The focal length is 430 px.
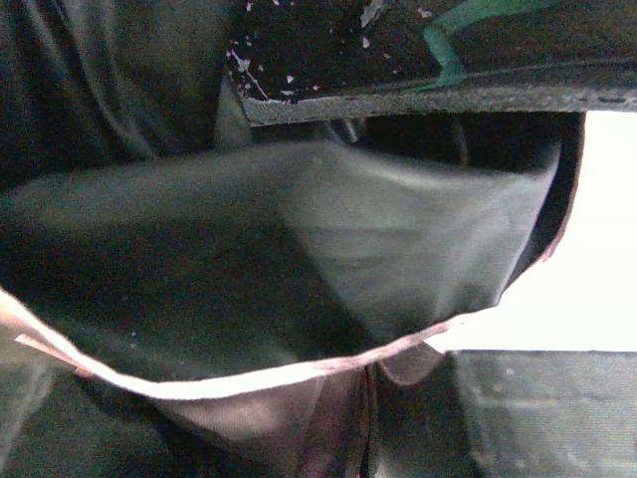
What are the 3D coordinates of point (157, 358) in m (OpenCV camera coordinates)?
(-0.023, 0.017, 0.062)

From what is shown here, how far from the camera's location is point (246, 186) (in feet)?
0.209

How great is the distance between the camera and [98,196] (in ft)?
0.202

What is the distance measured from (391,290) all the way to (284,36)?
0.147 feet

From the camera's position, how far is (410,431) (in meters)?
0.030

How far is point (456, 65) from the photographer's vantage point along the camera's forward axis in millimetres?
64

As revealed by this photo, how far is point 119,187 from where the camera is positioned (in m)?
0.062

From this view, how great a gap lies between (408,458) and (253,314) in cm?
4.1

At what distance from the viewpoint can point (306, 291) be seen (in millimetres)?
69

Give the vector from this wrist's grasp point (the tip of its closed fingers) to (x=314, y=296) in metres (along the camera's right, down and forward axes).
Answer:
(0.003, -0.009, -0.080)

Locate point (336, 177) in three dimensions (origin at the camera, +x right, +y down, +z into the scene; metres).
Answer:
(0.003, -0.009, 0.065)

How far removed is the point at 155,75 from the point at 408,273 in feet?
0.189

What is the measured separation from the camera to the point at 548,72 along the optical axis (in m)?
0.058

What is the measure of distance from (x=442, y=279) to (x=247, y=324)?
0.112 ft

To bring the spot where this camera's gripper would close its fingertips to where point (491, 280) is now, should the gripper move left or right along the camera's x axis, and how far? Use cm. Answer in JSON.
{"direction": "right", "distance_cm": 3.5}

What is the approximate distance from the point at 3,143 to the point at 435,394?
0.259ft

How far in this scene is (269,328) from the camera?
68 millimetres

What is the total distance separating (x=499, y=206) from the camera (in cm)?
7.6

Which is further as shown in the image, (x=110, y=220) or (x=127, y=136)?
(x=127, y=136)

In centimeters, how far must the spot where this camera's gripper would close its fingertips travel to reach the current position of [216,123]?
8.0

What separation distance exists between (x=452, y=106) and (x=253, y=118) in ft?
0.119

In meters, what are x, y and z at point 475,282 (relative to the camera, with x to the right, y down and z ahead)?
(0.028, 0.008, 0.078)
